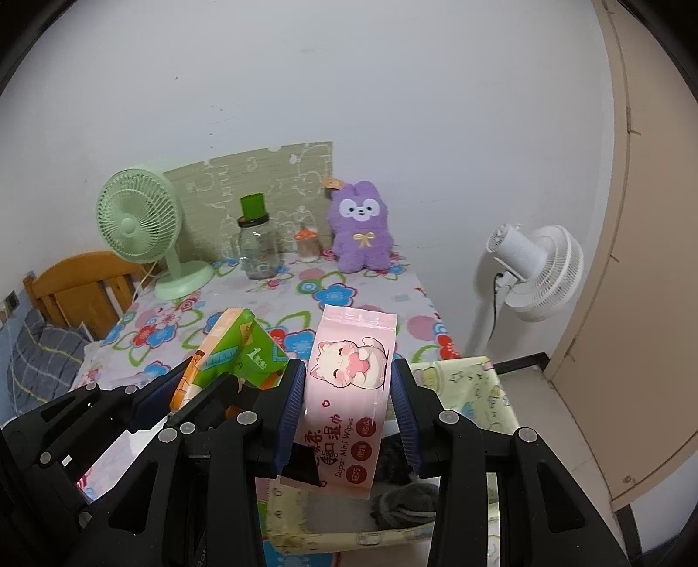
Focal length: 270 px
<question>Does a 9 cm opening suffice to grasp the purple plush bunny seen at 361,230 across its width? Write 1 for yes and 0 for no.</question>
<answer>0</answer>
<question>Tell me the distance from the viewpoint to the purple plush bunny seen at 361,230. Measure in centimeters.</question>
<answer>56.2 cm</answer>
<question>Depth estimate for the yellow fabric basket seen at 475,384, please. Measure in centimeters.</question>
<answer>24.3 cm</answer>
